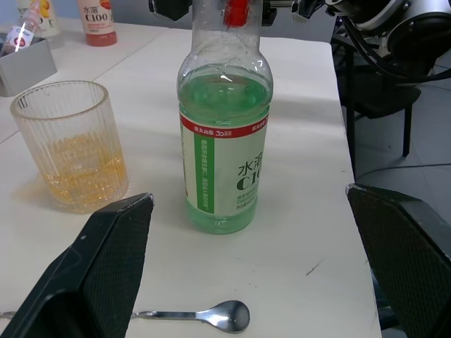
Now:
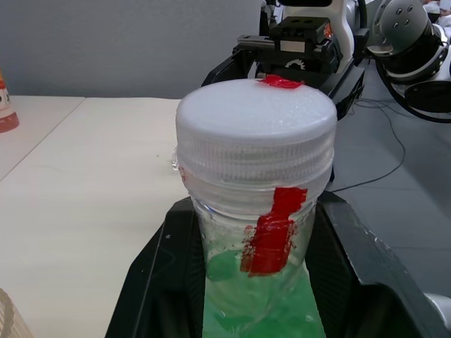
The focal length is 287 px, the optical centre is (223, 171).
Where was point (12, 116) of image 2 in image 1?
[113, 34]
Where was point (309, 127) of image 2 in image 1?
out of view
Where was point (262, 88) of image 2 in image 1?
out of view
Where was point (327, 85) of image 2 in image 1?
out of view
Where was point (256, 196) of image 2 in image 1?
out of view
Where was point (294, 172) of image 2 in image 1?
out of view
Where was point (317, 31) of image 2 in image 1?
out of view
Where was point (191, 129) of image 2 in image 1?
out of view
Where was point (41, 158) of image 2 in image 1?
[129, 64]
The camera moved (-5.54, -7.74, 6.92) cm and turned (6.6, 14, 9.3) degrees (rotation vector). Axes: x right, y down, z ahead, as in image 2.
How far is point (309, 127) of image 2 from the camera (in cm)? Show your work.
Same point in image 1: out of view, so can't triangulate
Depth by eye: about 5.7 cm
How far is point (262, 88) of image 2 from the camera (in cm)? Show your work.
Same point in image 1: out of view, so can't triangulate
Depth by eye: about 7.3 cm
